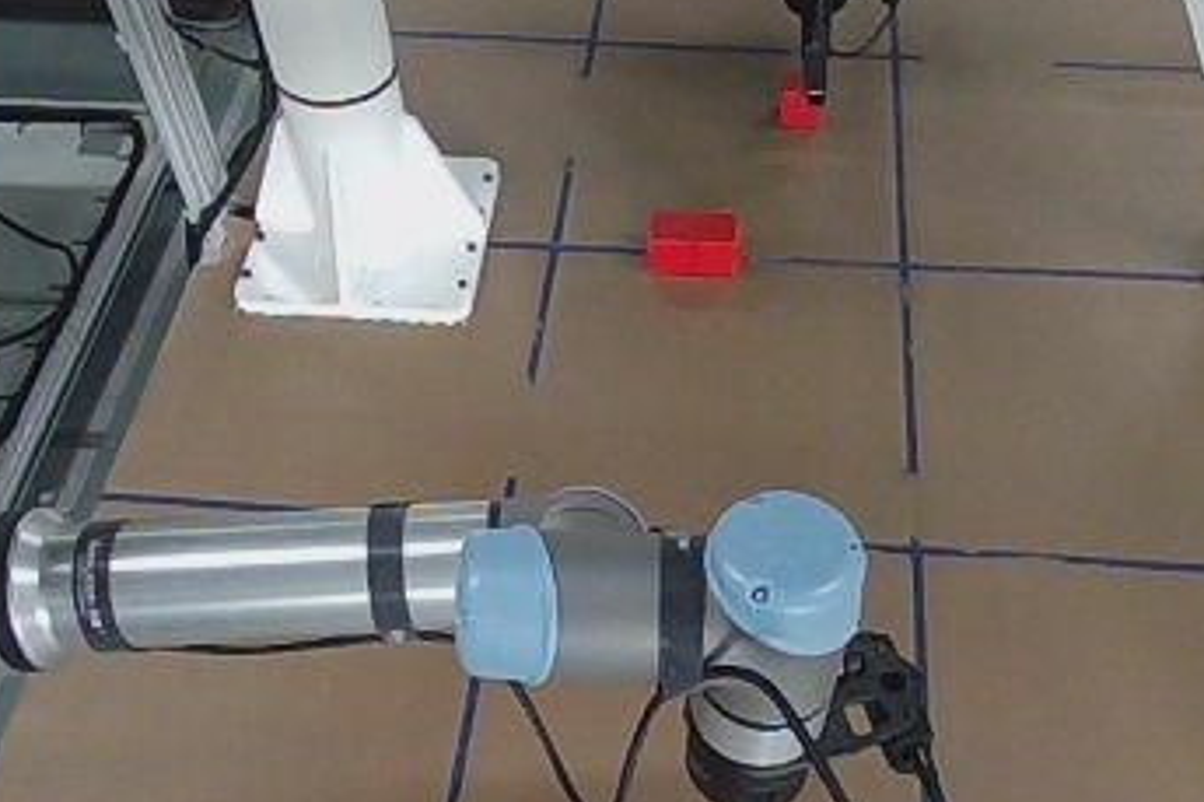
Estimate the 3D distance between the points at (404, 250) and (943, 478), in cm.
64.0
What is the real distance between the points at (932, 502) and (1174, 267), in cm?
46.1
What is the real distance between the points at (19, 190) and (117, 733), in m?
1.986
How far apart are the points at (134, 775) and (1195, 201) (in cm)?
131.1
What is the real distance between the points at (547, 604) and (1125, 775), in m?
0.685
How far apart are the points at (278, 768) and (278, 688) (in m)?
0.080
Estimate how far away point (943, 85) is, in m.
1.663
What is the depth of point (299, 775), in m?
1.101
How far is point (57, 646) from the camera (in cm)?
73.5
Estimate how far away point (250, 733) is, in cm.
112.3
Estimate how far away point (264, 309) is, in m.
1.417
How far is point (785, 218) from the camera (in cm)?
151.1
